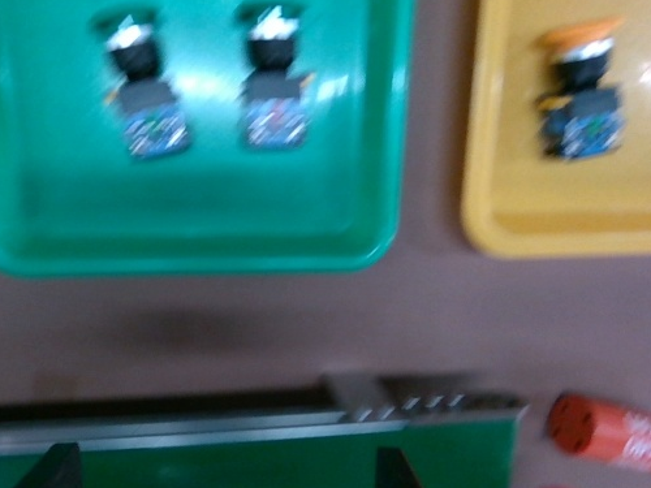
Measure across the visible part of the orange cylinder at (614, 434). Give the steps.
Physical size ≈ 4.3 cm
Opposite edges: (608, 463), (621, 406)
Apparent size = sqrt((621 - 608)^2 + (463 - 406)^2) = 58 px
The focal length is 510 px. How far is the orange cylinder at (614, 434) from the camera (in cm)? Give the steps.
Depth = focal length * physical size / apparent size = 510 * 4.3 / 58 = 37.8 cm
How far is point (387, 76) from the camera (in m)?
0.29
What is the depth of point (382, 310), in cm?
35.3
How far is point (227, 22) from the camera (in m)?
0.29
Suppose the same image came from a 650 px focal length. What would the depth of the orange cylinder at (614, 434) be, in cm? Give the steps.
Depth = focal length * physical size / apparent size = 650 * 4.3 / 58 = 48.2 cm
